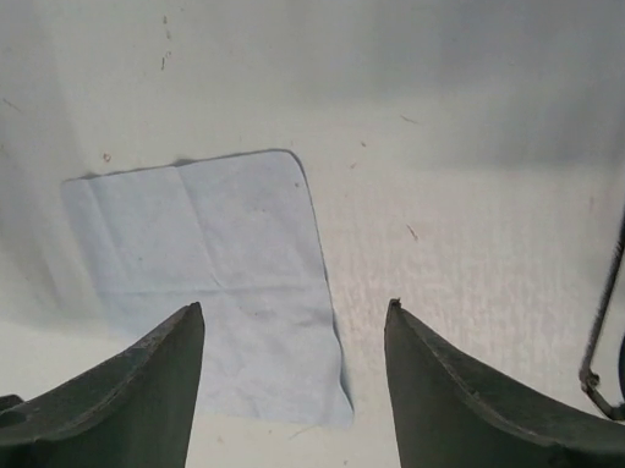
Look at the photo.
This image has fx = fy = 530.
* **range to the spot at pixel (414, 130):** 7 inches.
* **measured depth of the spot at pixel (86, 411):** 3 inches.
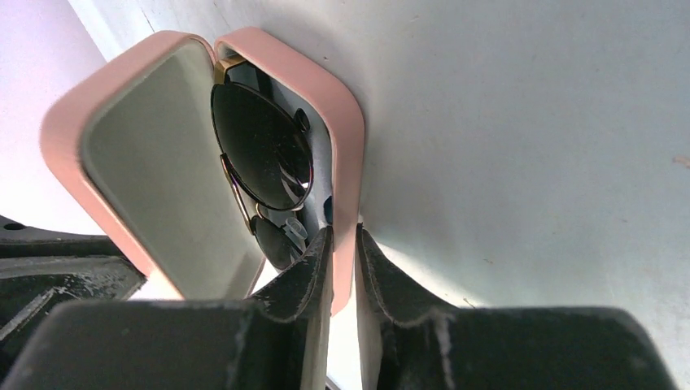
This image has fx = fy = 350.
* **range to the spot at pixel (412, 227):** 5 inches.
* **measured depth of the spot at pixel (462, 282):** 5 inches.
